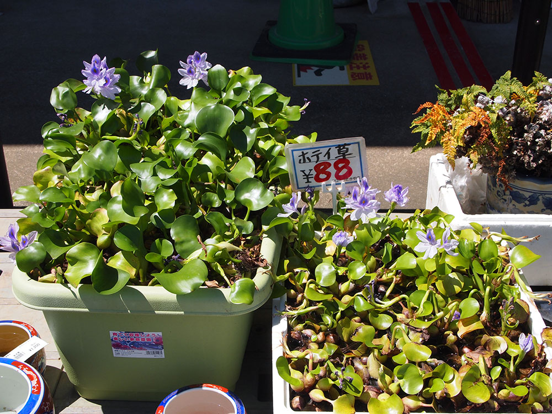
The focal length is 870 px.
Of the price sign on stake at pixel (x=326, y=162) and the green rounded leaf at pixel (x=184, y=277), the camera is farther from the price sign on stake.
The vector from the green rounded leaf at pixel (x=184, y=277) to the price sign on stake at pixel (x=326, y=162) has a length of 0.34 metres.
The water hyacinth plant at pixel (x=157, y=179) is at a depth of 1.39 metres.
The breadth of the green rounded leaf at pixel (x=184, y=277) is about 0.07 metres.
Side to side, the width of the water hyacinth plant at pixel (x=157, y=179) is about 0.47 metres.
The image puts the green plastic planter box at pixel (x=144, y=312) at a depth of 1.28 metres.
